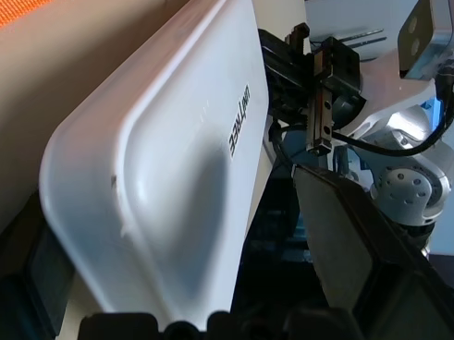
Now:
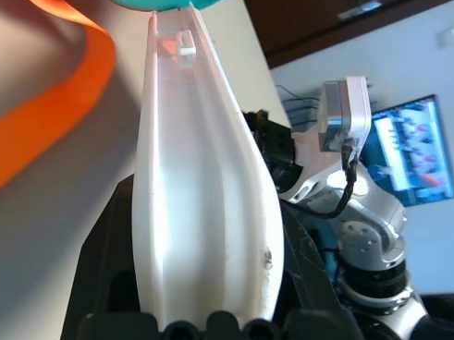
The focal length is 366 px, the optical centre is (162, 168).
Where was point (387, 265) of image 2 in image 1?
[423, 222]
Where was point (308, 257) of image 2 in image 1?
on the gripper
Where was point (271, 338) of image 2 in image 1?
on the gripper
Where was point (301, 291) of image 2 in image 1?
on the gripper
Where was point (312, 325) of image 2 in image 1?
on the gripper
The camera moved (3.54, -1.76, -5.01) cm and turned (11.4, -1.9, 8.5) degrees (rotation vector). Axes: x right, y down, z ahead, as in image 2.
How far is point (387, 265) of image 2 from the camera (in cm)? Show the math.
In image 1: (423, 222)
Lens distortion: small
Without the rotation = (423, 222) rotated by (-11.4, 1.9, -8.5) degrees = (464, 258)
Parallax in x = 464 - 387 = 77 px
Pixels from centre = 464 - 162 = 302 px
Depth = (focal length * move right - pixels from centre * move ahead) / parallax = (366 * 3.54 - 302 * (-5.01)) / 77 = (1295.64 - (-1513.02)) / 77 = 2808.66 / 77 = 36.5 cm
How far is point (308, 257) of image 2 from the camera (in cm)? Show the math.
In image 1: it moves with the camera, so can't triangulate
Depth by eye ~ 8.1 cm
